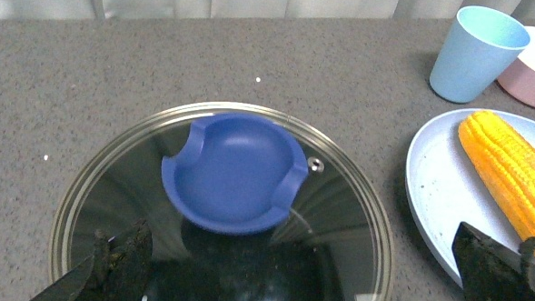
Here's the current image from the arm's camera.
lateral move to align with the corn at column 520, row 180: 19 centimeters right.
end effector to the corn at column 520, row 180 axial: 17 centimeters.
